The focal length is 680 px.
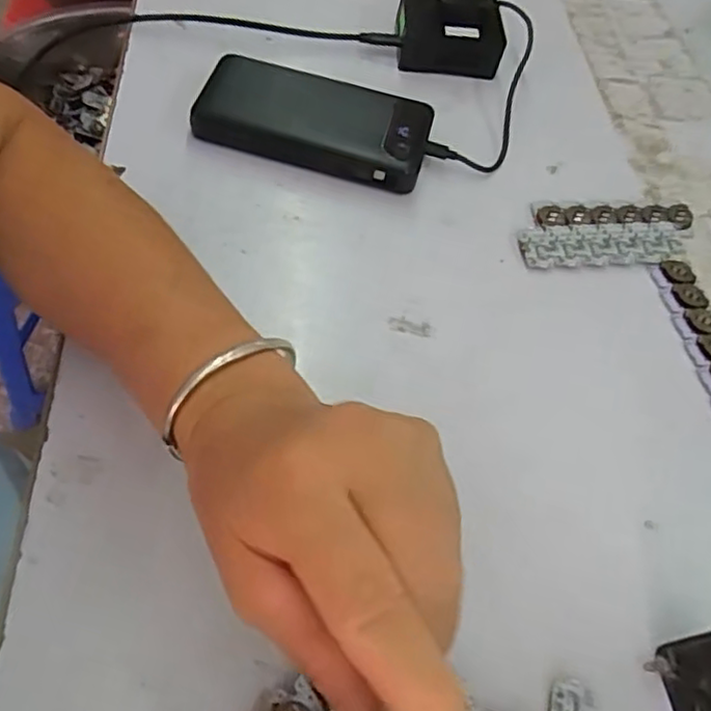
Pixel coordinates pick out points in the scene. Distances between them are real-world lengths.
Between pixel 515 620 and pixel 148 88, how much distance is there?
42.9 centimetres

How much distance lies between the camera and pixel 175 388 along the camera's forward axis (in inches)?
10.24

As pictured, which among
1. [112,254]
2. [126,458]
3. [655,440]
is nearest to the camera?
[112,254]

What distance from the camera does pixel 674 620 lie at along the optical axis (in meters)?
0.344

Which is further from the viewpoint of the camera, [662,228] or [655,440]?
[662,228]

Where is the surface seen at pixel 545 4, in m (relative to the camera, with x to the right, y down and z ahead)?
(0.168, -0.311, 0.582)

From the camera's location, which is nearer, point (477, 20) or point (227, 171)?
point (227, 171)

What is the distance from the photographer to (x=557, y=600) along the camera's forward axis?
1.133ft

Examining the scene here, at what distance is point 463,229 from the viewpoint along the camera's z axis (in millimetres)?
442

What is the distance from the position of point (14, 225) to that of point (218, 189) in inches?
6.46

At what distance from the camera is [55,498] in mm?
325

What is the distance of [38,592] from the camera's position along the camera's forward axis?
30.7 centimetres

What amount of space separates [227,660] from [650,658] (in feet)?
0.609

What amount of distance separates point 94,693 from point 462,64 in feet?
1.511

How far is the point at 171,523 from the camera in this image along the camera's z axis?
32.9 cm

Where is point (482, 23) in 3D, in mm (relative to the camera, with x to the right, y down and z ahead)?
(95, -248, 489)

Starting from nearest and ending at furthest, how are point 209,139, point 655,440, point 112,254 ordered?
point 112,254
point 655,440
point 209,139

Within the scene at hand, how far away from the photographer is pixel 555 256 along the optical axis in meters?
0.437

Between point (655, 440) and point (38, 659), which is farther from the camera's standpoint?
point (655, 440)

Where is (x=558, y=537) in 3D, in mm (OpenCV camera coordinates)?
(99, 87, 361)

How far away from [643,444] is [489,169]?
20.1 cm

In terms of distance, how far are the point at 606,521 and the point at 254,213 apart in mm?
262

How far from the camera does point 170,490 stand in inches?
13.17
